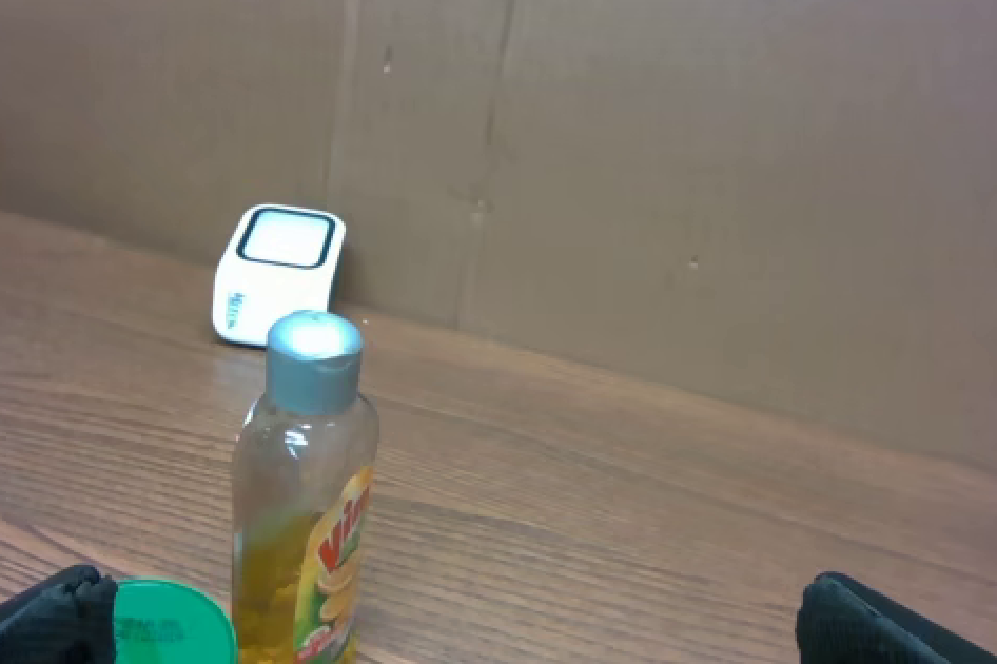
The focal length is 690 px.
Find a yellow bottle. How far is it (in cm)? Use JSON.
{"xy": [313, 426], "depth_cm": 22.3}
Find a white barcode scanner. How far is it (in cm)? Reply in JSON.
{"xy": [279, 262], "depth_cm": 55.2}
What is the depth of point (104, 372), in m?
0.486
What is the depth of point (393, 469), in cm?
43.9
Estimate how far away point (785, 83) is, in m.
0.515
